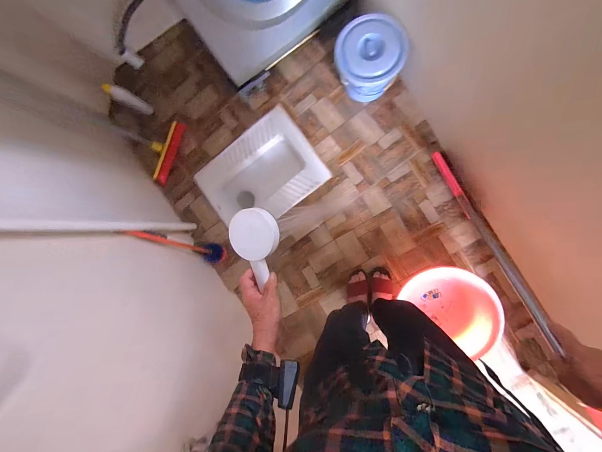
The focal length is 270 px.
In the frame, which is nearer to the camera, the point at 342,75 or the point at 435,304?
the point at 342,75

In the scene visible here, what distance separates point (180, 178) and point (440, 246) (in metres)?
1.22

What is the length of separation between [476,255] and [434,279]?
194 millimetres

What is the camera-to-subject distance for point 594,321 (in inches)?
31.90

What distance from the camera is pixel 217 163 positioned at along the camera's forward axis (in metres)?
1.27

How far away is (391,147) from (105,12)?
1.52m

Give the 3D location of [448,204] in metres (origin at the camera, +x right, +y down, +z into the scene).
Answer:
(0.630, -0.090, 1.147)

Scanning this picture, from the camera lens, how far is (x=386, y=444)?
0.645ft

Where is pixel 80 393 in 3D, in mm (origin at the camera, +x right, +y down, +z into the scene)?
(-530, 404, 644)

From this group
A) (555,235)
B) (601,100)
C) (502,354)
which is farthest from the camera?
(502,354)

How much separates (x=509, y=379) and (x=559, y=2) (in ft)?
4.45

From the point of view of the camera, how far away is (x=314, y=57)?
121.2cm

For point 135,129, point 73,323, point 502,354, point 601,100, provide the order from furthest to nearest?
1. point 135,129
2. point 502,354
3. point 601,100
4. point 73,323

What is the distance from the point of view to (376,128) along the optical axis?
1.16 meters

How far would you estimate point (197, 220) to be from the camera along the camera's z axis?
130.5 cm

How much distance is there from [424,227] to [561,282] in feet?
1.54

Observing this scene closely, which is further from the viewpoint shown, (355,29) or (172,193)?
(172,193)

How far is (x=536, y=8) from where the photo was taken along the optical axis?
34.02 inches

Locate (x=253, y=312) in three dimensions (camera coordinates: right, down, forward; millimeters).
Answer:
(-89, 165, 509)

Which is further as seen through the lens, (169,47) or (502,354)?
(169,47)

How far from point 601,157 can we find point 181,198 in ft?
4.93

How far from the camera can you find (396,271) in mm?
1175

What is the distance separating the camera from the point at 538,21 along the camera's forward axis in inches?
35.03
